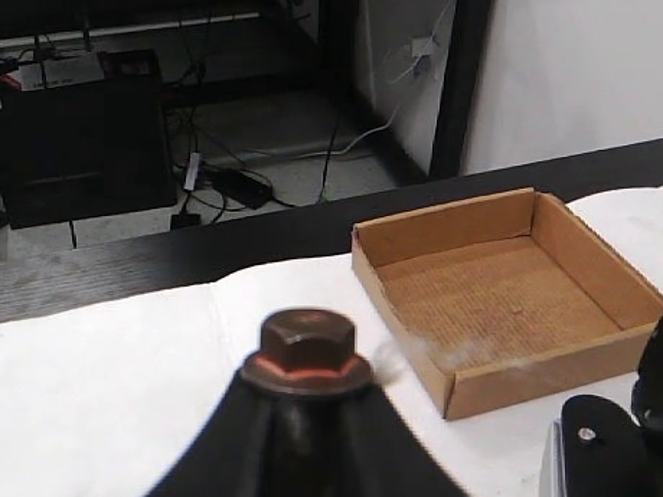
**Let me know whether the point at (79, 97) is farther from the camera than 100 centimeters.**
Yes

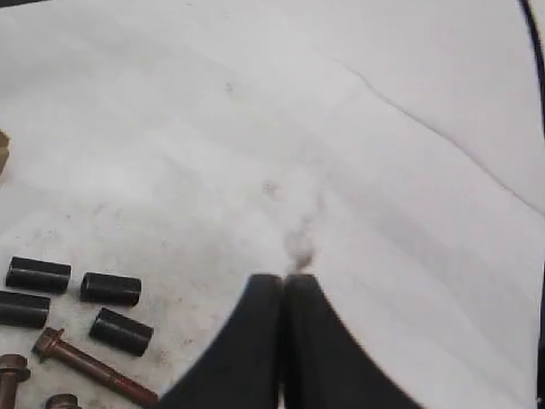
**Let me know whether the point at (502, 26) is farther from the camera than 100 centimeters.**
No

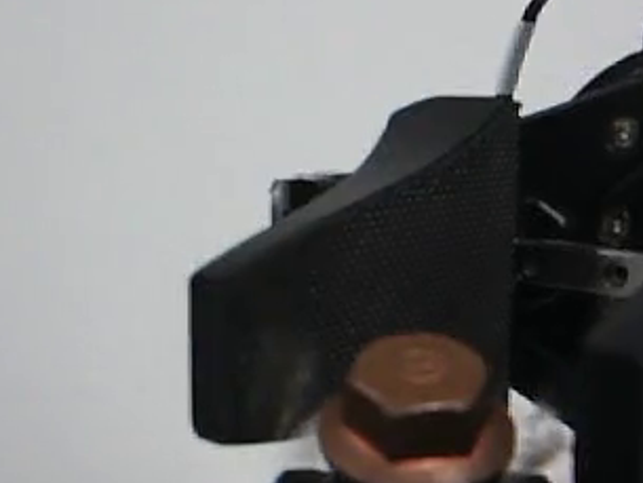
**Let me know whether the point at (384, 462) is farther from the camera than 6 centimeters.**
Yes

